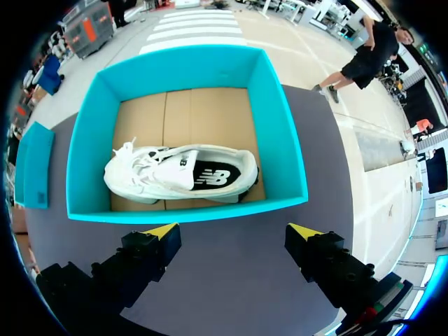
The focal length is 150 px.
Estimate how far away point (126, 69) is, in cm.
19.0
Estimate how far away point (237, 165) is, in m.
0.25
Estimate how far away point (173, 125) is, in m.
0.30
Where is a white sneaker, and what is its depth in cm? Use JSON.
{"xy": [178, 175], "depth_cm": 18.4}
